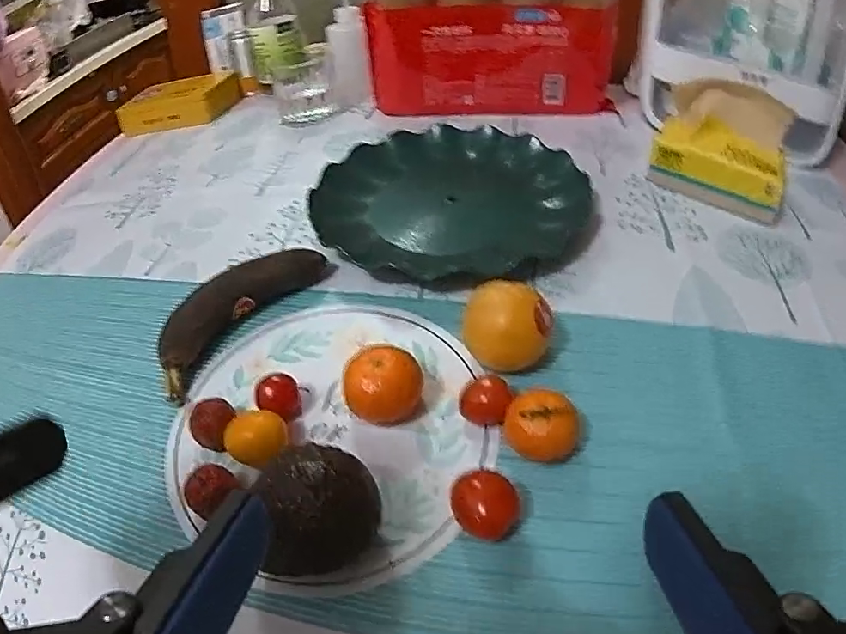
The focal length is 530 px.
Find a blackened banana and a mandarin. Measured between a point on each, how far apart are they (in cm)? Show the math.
Blackened banana: at (240, 311), depth ≈ 35.2 cm
Mandarin: at (542, 424), depth ≈ 26.1 cm
Offset across the image ≈ 20.8 cm
Depth offset = 35.2 - 26.1 = 9.1 cm
Straight-line distance = sqrt(offset across the image^2 + depth offset^2) = sqrt(20.8^2 + 9.1^2) = 22.7 cm
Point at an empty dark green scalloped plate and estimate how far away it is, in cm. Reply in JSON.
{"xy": [454, 204], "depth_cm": 44.0}
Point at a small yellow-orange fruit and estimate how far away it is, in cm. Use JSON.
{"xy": [254, 437], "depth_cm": 26.6}
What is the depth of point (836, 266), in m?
0.391
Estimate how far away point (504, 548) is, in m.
0.248
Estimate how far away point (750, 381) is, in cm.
31.1
